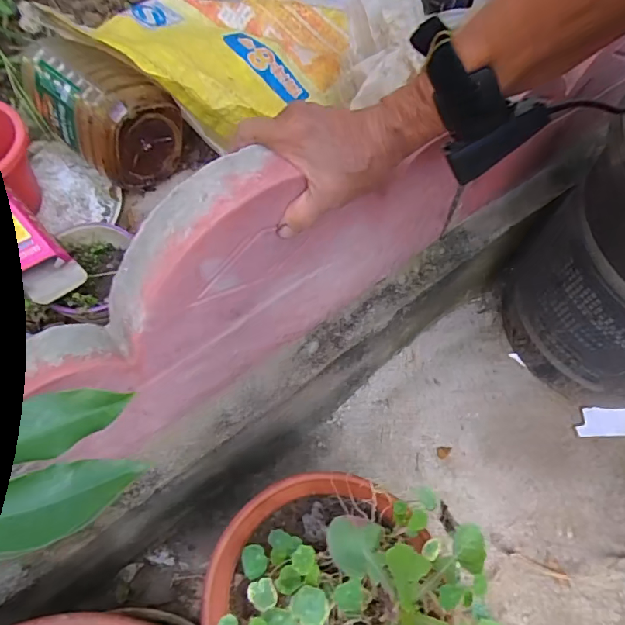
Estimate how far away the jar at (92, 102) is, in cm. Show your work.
Edges: (27, 47), (176, 168)
Physical size ≈ 32.1 cm
Apparent size = √((176 − 27)² + (168 − 47)²) = 192 px
Focal length ≈ 470 px
Distance from the camera = focal length × physical size ÷ apparent size = 470 × 32.1 ÷ 192 = 78.6 cm
